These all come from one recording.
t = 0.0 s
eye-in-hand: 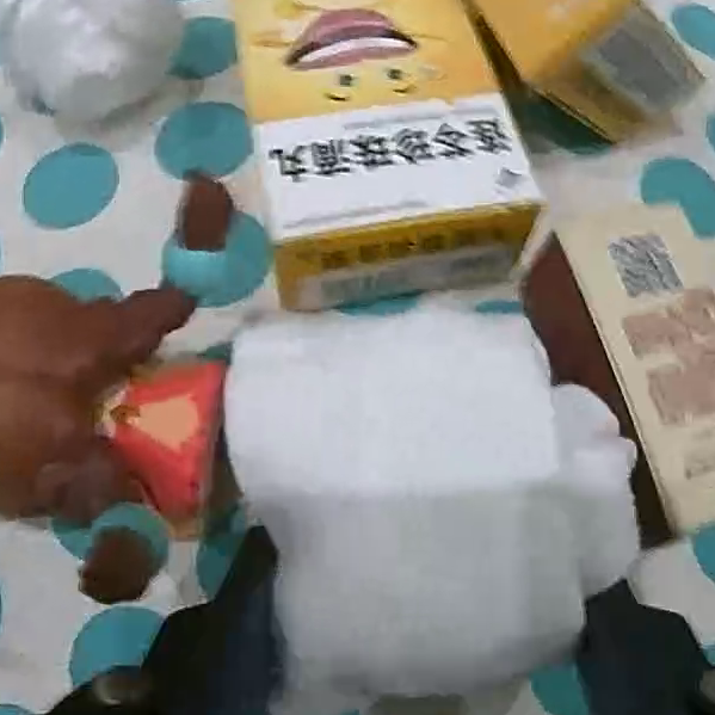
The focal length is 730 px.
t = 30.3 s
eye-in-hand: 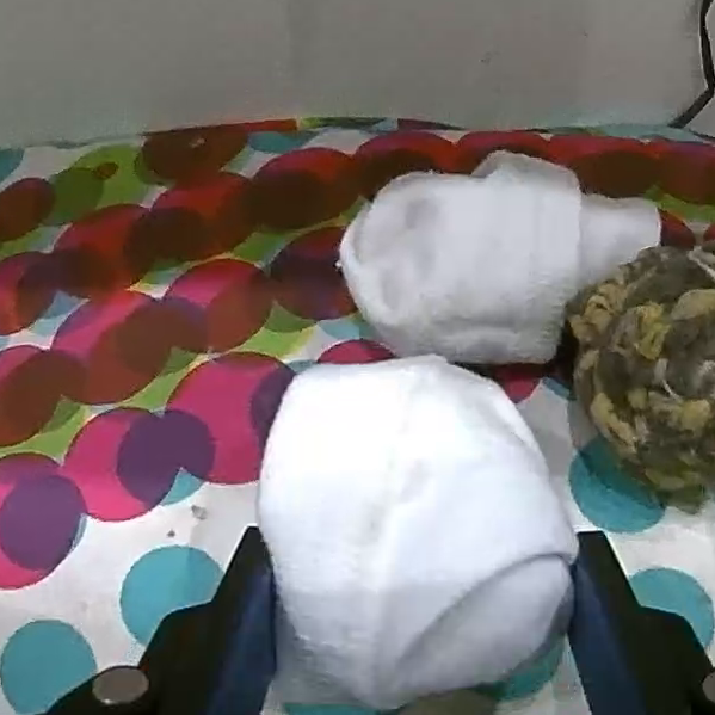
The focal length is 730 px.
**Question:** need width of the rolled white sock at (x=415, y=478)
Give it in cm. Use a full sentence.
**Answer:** The rolled white sock at (x=415, y=478) measures 4.8 centimetres across.

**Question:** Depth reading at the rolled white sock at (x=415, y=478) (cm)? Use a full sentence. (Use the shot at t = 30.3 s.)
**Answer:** The rolled white sock at (x=415, y=478) lies at roughly 11.2 centimetres from the camera.

